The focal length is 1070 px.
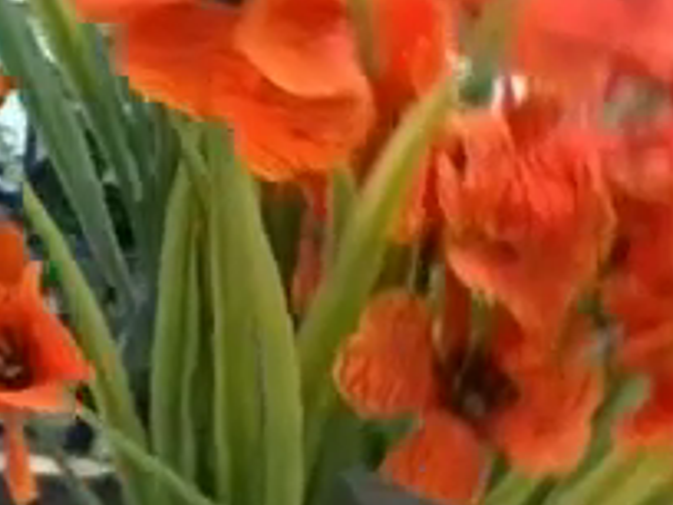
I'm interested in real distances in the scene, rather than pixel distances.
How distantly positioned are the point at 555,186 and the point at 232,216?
4.6 centimetres

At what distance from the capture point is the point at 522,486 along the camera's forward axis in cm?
17.3

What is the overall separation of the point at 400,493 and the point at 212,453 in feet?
0.30

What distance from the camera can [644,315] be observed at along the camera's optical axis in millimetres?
164

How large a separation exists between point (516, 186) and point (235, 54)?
4.2cm

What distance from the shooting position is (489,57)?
157mm

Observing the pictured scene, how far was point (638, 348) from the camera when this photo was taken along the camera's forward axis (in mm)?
165

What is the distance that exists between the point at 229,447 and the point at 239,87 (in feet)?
0.21

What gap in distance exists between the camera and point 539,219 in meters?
0.16

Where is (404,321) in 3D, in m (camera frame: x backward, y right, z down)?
(-0.167, 0.009, 0.010)

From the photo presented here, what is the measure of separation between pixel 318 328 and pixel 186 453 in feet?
0.13

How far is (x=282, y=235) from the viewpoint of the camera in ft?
0.58

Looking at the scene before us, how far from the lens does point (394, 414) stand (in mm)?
169

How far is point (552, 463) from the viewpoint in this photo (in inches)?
6.53

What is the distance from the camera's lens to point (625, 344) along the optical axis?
0.543 ft

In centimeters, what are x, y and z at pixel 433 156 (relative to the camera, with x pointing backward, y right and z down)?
(-16.0, 1.2, -1.3)

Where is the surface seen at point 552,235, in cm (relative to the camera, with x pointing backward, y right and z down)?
(-15.8, 2.8, -0.2)
